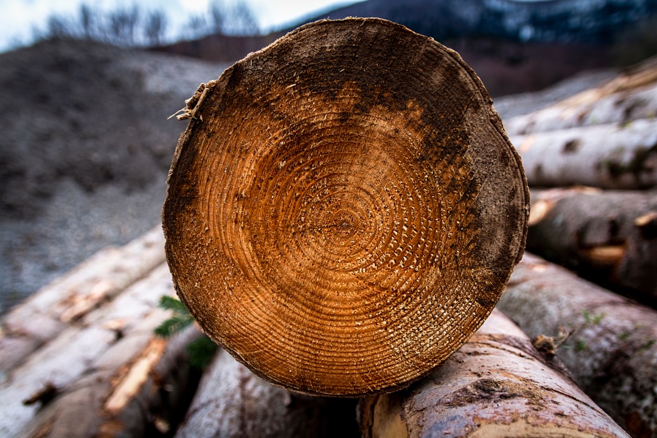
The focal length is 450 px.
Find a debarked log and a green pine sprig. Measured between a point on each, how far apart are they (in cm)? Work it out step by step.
Debarked log: at (344, 207), depth ≈ 34.5 cm
Green pine sprig: at (179, 324), depth ≈ 57.5 cm
Gap in the image plane ≈ 24.9 cm
Depth gap = 57.5 − 34.5 = 23.0 cm
Total distance = √(gap in the image plane² + depth gap²) = √(24.9² + 23.0²) = 33.9 cm
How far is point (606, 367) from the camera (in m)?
0.486
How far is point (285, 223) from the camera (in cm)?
34.5
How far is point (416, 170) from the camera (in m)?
0.333
